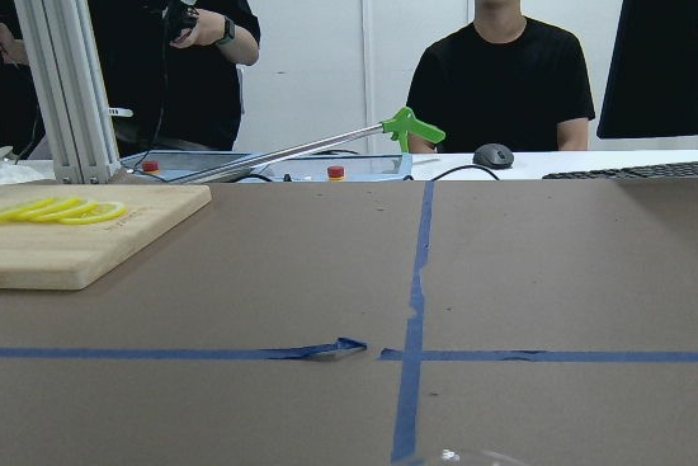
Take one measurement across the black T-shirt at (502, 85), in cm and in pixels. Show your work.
Actual size ~ 48.0 cm
Endpoints: (410, 87), (587, 84)
Apparent size = sqrt((587 - 410)**2 + (87 - 84)**2) = 177 px
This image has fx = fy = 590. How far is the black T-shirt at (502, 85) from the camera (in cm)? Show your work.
Distance from the camera = focal length * actual size / apparent size = 590 * 48.0 / 177 = 160.0 cm
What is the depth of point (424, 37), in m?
2.40
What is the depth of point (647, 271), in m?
0.43
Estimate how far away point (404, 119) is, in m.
1.20
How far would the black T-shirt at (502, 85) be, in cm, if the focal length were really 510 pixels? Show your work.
Distance from the camera = focal length * actual size / apparent size = 510 * 48.0 / 177 = 138.3 cm
